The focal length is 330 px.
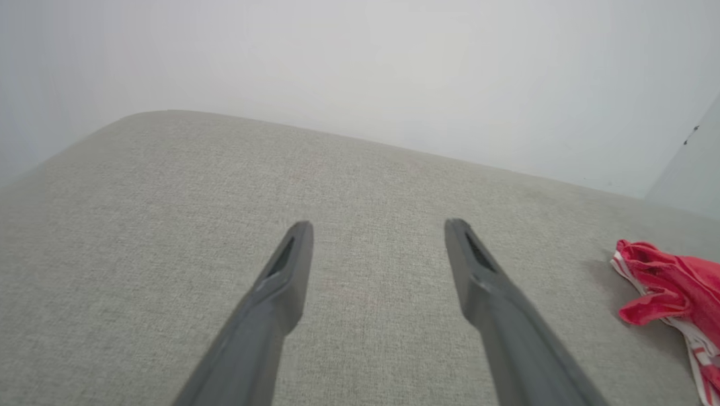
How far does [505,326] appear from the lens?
0.220ft

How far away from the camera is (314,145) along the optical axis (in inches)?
17.78

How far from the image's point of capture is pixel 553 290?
0.928 ft

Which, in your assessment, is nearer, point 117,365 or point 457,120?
point 117,365

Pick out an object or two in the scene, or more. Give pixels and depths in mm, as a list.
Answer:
- garment (719, 323): 221 mm

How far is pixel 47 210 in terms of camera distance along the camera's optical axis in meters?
0.282

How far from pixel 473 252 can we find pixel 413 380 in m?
0.157

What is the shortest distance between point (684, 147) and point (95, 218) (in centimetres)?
102.2

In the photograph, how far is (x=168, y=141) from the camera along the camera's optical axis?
0.399m

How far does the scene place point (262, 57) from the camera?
1.958 feet

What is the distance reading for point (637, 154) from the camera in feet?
2.222

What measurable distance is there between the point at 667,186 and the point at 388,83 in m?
0.708

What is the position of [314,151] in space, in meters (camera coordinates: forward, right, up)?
(0.428, -0.058, 0.067)

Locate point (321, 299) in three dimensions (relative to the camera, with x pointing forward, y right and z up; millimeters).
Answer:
(244, -27, -68)

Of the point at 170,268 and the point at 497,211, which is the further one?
the point at 497,211

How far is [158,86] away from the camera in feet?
2.089

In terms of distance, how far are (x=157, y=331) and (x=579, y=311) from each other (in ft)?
1.020

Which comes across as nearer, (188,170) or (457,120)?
(188,170)
